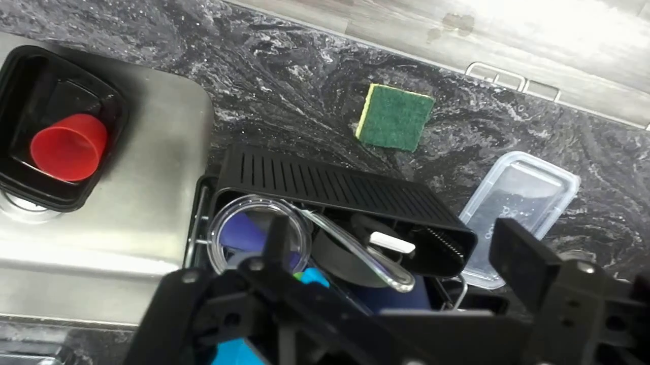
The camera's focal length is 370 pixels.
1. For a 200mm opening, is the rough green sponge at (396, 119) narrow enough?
yes
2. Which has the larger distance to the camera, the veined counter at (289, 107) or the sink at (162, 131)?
the sink
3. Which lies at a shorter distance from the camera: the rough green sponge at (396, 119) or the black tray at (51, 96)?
the rough green sponge
